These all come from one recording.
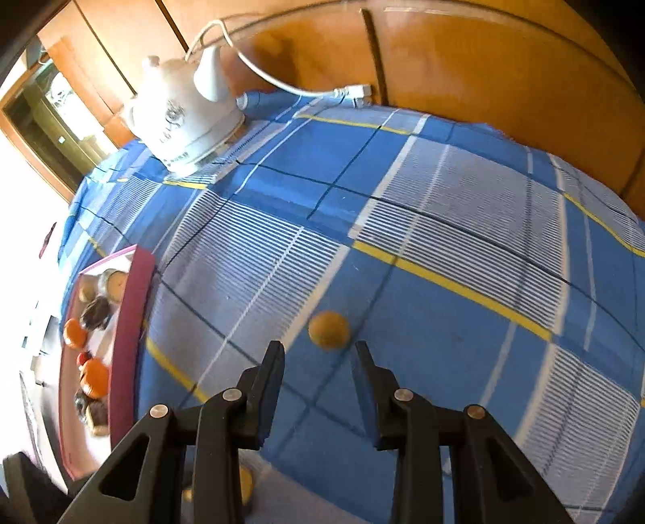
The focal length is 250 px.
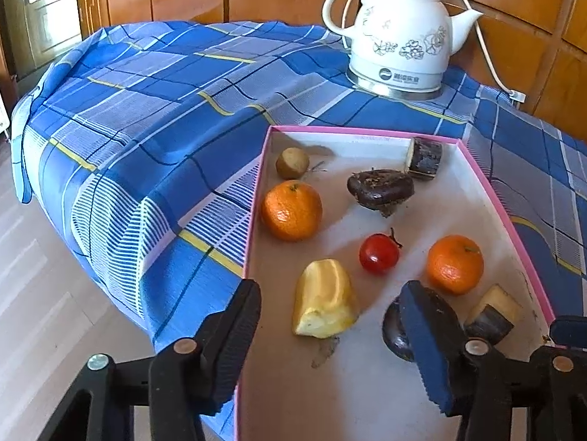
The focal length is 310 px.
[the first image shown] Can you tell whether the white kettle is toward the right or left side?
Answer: left
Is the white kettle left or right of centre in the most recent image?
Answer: right
